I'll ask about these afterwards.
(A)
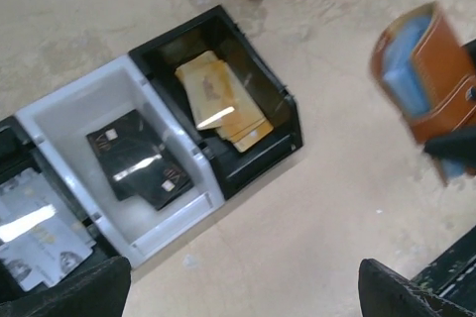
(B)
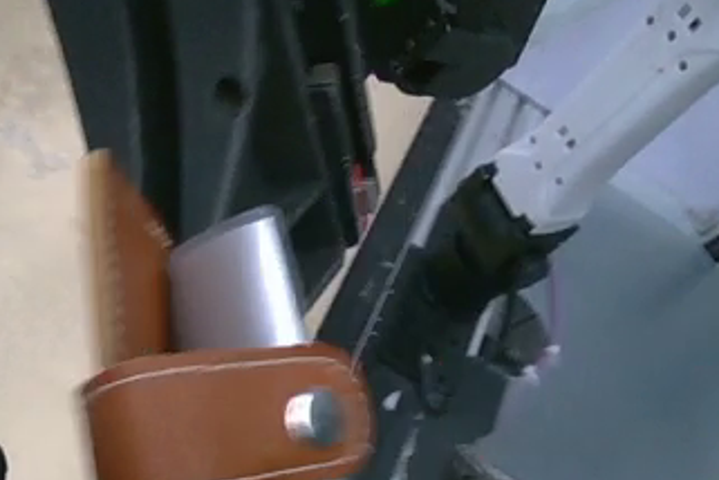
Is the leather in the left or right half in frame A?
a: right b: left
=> a
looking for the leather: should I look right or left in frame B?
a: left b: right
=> a
